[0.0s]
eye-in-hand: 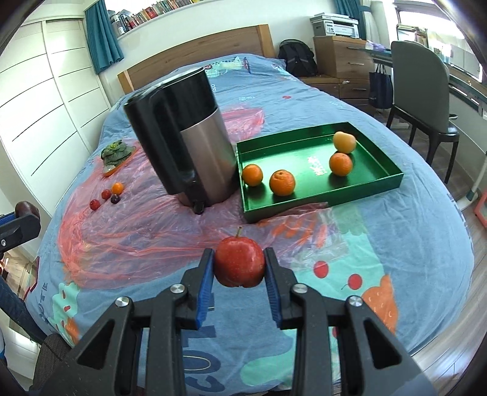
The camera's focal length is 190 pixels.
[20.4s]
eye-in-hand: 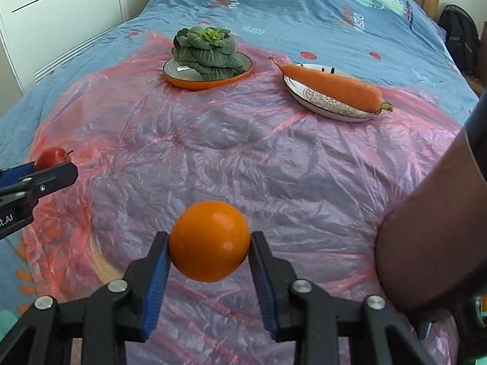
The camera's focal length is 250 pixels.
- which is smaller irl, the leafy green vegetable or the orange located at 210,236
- The orange.
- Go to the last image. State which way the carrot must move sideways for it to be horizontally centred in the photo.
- Left.
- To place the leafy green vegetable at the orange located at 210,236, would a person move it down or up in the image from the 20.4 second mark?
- Down.
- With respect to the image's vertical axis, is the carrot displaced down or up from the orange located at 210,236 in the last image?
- Up.
